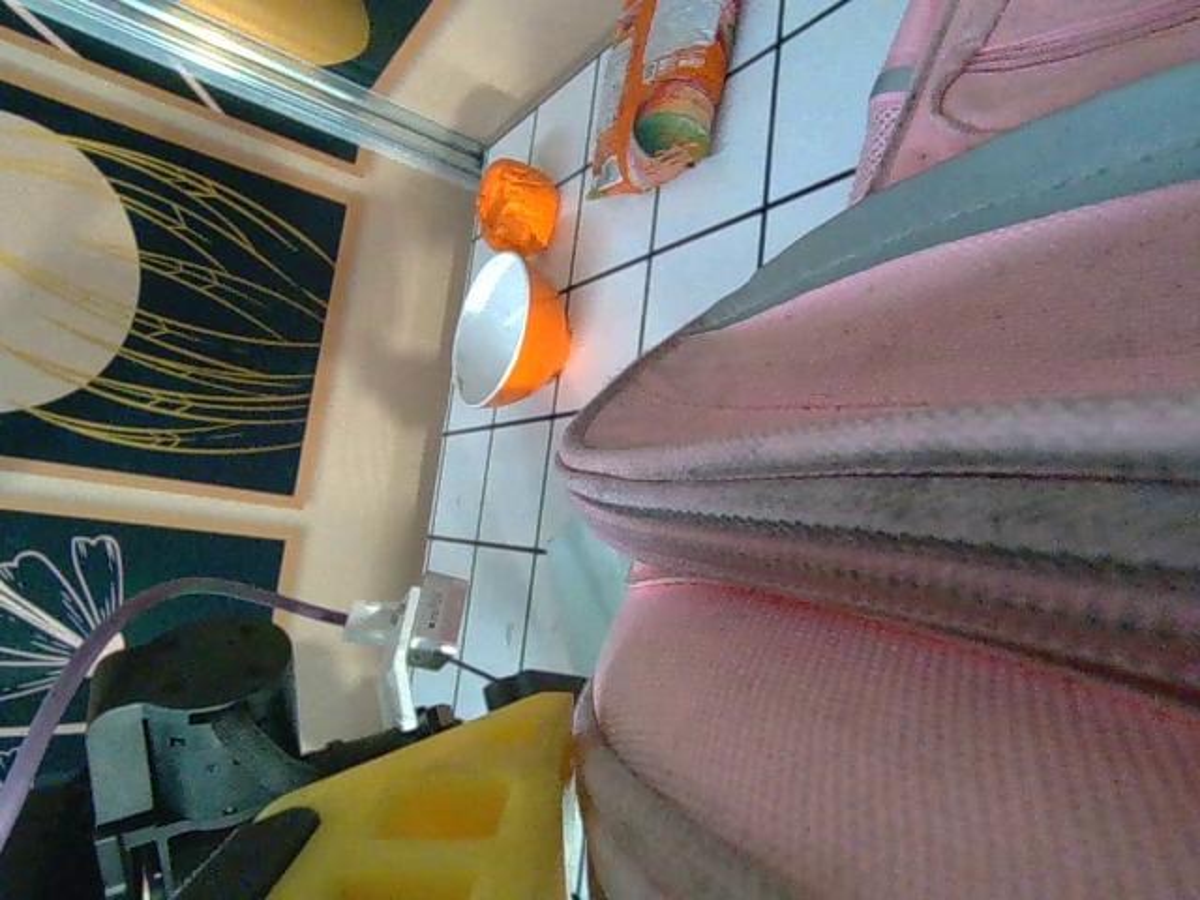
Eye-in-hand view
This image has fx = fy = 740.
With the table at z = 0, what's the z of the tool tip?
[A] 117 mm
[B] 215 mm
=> B
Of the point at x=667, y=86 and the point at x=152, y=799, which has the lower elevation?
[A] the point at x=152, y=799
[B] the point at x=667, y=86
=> B
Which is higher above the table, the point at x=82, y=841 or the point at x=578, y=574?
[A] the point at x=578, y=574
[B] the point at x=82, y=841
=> B
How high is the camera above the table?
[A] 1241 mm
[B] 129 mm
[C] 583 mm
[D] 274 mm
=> D
